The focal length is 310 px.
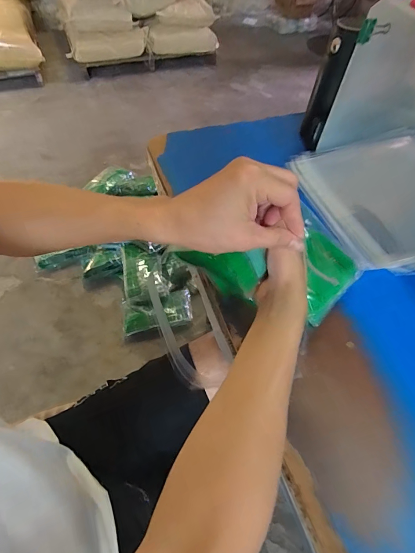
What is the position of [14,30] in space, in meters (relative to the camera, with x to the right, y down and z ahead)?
(-1.228, -1.560, 1.981)

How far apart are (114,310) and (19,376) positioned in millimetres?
408

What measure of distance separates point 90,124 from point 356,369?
2279 millimetres

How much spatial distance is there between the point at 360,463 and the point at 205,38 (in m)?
2.637

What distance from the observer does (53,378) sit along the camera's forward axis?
3.771ft

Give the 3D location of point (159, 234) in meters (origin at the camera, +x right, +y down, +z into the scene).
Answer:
(-0.044, -0.038, 0.285)

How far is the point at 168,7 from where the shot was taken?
197.2cm

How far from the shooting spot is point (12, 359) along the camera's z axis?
1.167 metres

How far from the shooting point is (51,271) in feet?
4.516

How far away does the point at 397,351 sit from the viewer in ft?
1.642

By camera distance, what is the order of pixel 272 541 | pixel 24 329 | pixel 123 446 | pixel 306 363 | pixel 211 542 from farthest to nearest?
pixel 24 329 > pixel 272 541 > pixel 123 446 > pixel 306 363 > pixel 211 542

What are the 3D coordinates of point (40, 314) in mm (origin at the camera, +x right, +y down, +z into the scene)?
(-689, 155, 1285)

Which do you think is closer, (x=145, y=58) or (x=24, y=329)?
(x=24, y=329)

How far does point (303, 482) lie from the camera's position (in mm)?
354

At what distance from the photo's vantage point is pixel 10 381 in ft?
3.712

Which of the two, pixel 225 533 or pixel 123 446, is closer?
pixel 225 533

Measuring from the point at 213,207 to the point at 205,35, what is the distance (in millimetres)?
2507

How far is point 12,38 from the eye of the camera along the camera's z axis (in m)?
2.005

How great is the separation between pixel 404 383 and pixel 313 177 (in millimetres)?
416

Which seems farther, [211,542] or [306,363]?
[306,363]

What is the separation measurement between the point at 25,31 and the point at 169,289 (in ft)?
6.557

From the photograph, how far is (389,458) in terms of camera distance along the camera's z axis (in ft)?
1.216

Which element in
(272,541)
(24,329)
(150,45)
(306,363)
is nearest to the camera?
(306,363)
